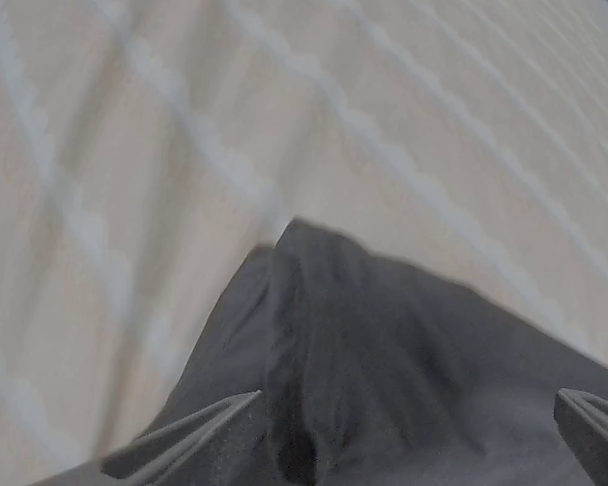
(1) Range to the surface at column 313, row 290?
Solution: 13.8 centimetres.
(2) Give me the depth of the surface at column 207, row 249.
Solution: 14.7 centimetres.
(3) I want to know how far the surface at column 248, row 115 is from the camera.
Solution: 17.1 centimetres.
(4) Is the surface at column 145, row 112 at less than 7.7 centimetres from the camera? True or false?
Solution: False.
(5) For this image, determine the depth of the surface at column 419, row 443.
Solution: 12.6 centimetres.
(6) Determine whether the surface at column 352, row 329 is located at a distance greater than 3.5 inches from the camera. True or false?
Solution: True.
